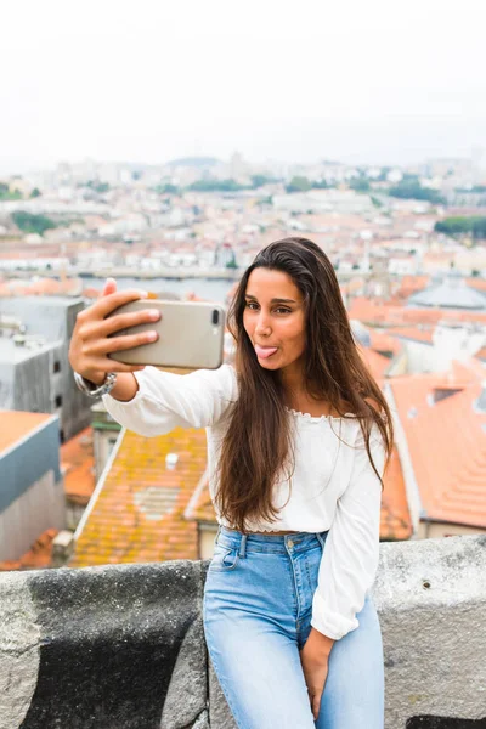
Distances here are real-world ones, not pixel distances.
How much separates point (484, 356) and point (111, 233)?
4340 cm

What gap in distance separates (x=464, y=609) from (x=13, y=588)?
875mm

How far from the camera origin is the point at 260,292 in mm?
1110

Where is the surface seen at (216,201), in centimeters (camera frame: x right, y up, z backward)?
(-279, 1744, -6812)

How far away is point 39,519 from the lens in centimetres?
1461

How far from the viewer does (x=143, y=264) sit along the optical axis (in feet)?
162

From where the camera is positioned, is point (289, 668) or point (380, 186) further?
point (380, 186)

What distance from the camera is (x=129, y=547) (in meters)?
8.99

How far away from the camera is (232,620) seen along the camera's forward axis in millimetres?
1115

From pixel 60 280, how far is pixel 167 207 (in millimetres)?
27604

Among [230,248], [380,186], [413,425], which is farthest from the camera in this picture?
[380,186]

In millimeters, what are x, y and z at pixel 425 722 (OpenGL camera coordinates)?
(378, -740, -1319)

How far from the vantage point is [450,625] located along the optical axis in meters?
1.26

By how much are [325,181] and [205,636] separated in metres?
80.6

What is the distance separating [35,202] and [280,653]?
229 ft

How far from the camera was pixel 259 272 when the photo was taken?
43.8 inches

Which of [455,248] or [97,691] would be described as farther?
[455,248]

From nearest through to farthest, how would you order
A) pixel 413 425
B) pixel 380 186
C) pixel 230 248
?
pixel 413 425 < pixel 230 248 < pixel 380 186

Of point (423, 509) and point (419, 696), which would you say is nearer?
point (419, 696)

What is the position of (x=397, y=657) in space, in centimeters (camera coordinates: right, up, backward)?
(31, -58, -126)

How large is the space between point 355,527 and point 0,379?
1780cm

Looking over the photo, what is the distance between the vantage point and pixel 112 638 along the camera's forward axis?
116cm

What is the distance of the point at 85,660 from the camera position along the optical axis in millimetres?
1155
